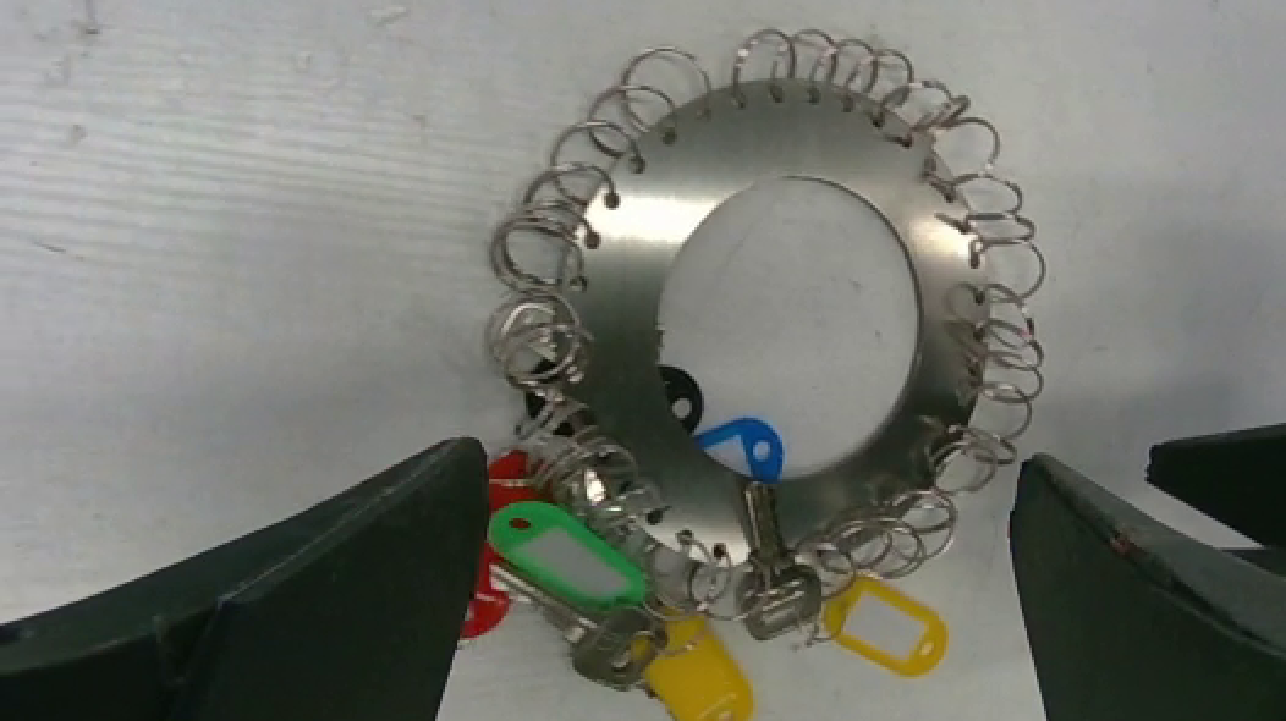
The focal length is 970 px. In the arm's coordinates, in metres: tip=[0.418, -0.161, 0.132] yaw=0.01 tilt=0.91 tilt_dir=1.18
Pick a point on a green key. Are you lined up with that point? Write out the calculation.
Green key: at (534, 536)
Spot straight below the gripper: (572, 396)
Error right in the image ~ -0.011 m
Error up in the image ~ -0.034 m
Image right, in the arm's axes = (cos(yaw), sin(yaw)) = (cos(0.01), sin(0.01)) = (1.000, 0.010)
Image up, in the arm's axes = (-sin(yaw), cos(yaw)) = (-0.010, 1.000)
Move = error right * image right + error up * image up = -0.011 * (1.000, 0.010) + (-0.034) * (-0.010, 1.000) = (-0.011, -0.034) m
Target = tip + move = (0.418, -0.161) + (-0.011, -0.034) = (0.407, -0.195) m
Length of the move = sqrt((-0.011)**2 + (-0.034)**2) = 0.036 m
Lined up (within 0.02 m)? 0.036 >= 0.02, so no
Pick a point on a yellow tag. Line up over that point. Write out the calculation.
Yellow tag: at (876, 622)
Spot straight below the gripper: (572, 396)
Error right in the image ~ 0.096 m
Error up in the image ~ -0.075 m
Image right, in the arm's axes = (cos(yaw), sin(yaw)) = (cos(0.01), sin(0.01)) = (1.000, 0.010)
Image up, in the arm's axes = (-sin(yaw), cos(yaw)) = (-0.010, 1.000)
Move = error right * image right + error up * image up = 0.096 * (1.000, 0.010) + (-0.075) * (-0.010, 1.000) = (0.097, -0.074) m
Target = tip + move = (0.418, -0.161) + (0.097, -0.074) = (0.515, -0.235) m
Length of the move = sqrt(0.097**2 + (-0.074)**2) = 0.122 m
Already lined up (within 0.02 m)? 0.122 >= 0.02, so no
